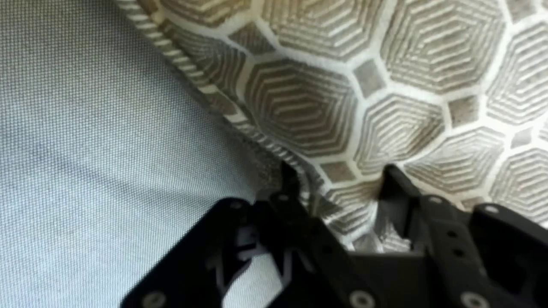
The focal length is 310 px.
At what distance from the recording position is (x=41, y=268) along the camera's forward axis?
0.176 metres

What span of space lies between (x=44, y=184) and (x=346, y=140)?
0.157m

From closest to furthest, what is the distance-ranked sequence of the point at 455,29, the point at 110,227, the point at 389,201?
1. the point at 455,29
2. the point at 389,201
3. the point at 110,227

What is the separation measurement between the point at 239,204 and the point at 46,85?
12.0 centimetres

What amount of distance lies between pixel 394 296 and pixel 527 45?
0.380ft

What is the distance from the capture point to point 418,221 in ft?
0.389

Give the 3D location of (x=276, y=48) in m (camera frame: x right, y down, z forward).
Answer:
(0.000, -0.038, 0.113)

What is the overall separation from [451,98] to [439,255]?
75 millimetres

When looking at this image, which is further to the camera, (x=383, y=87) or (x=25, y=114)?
(x=25, y=114)

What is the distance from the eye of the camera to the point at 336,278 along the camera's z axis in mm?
75

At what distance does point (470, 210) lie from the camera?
0.157m

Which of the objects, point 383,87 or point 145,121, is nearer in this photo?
point 383,87

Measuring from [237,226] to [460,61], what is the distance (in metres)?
0.108

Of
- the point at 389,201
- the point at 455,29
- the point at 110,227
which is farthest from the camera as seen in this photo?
the point at 110,227

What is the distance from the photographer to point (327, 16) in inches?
4.28

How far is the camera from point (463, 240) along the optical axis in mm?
94

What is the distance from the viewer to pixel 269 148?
0.143 m

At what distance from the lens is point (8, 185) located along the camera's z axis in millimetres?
159

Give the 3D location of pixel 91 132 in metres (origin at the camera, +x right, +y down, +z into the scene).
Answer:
(-0.101, -0.012, 0.172)

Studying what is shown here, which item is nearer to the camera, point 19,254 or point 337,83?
point 337,83

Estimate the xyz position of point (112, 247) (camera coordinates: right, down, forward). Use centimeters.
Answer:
(-10.1, 5.8, 19.3)

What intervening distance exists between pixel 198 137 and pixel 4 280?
0.419 ft

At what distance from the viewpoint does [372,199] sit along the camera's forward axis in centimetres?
14.9
